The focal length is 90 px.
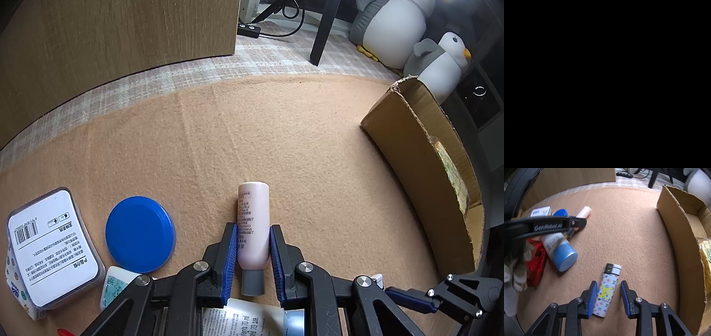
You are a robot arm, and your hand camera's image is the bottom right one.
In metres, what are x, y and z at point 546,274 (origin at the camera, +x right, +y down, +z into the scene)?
(-0.132, 0.044, 0.149)

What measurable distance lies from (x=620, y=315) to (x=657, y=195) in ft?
0.969

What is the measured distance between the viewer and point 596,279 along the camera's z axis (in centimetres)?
13.1

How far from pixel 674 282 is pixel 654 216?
0.135 m

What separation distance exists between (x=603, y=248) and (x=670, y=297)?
14.2cm

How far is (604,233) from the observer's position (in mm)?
155

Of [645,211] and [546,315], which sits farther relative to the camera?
[645,211]

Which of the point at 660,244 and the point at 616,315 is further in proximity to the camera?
the point at 660,244

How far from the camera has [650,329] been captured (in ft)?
0.112

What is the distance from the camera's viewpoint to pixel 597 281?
13.0 cm

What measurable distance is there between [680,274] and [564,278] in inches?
7.93

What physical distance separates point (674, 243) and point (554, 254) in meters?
0.203

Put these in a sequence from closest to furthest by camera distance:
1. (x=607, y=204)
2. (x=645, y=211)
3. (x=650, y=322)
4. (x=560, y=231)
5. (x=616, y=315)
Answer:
(x=650, y=322) < (x=560, y=231) < (x=616, y=315) < (x=645, y=211) < (x=607, y=204)

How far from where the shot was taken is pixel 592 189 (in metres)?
0.218

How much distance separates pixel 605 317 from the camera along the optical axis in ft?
0.356

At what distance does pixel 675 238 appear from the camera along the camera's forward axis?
11.2 cm

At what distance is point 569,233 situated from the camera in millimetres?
153

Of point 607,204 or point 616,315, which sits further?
point 607,204

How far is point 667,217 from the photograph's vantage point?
12.4cm

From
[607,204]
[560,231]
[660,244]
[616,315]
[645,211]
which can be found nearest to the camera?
[560,231]

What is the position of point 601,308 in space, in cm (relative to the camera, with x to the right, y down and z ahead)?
(-0.9, 8.0, 10.5)

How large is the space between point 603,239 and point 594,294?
0.093 metres

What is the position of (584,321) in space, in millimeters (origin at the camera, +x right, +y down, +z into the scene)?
(-40, 117, 109)
